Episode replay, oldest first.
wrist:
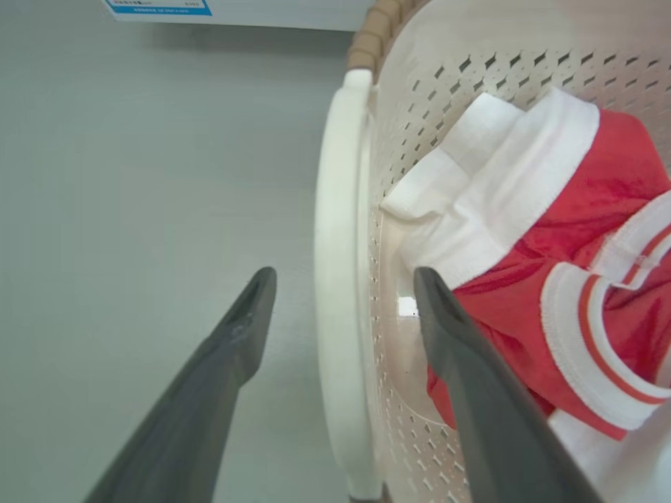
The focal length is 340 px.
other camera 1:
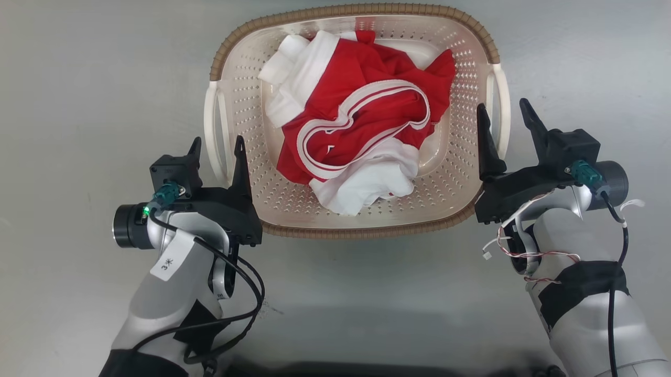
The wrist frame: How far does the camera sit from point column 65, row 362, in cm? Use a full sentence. Looking through the camera, point column 65, row 362 is about 25.4 cm away.
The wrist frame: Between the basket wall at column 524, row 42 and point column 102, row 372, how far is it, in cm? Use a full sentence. The basket wall at column 524, row 42 lies at a distance from point column 102, row 372 of about 33.7 cm.
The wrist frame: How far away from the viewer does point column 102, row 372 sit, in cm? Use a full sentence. From where the picture was taken, point column 102, row 372 is about 25.2 cm away.
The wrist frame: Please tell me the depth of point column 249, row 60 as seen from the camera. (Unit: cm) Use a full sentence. Looking through the camera, point column 249, row 60 is about 29.6 cm away.
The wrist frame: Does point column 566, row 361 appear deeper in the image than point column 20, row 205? no
